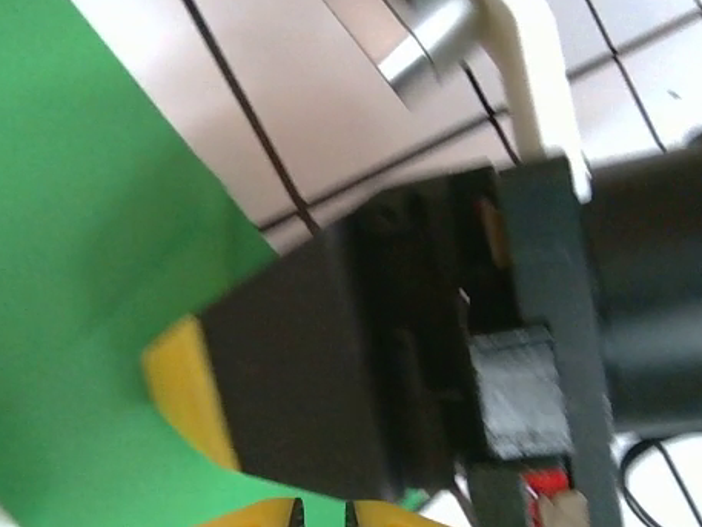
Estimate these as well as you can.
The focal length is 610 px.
Query: Now find how far the spot at (x=642, y=490) is from the spot at (x=166, y=42). [centimeters] No need to be exact.
Result: approximately 24 cm
Query: Work out how far the spot at (x=120, y=472) is from the camera's viewpoint. [centimeters] No need to be exact.
Result: approximately 15 cm
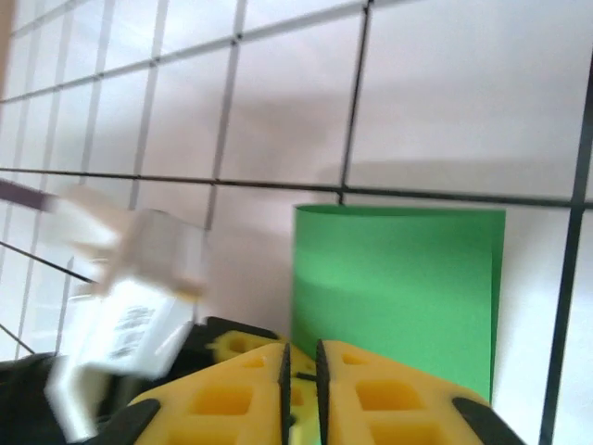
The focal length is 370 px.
Query: Now find how far the spot at (x=301, y=95) is from the spot at (x=394, y=245). [centimeters] No need to be exact.
Result: approximately 11 cm
Query: Work out how far the spot at (x=405, y=109) is from the camera's viewpoint. [centimeters] No need to be exact.
Result: approximately 18 cm
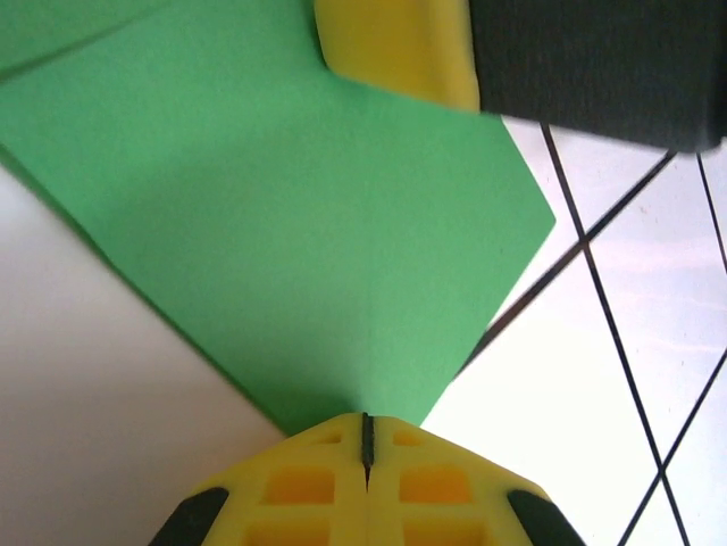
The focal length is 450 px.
Query: Now find how far the spot at (x=408, y=132) is from the spot at (x=611, y=502). [centimeters] No need to be exact.
Result: approximately 14 cm
Query: Work out how far the spot at (x=99, y=481) is from the camera's viewpoint. [centimeters] No need to be exact.
Result: approximately 7 cm
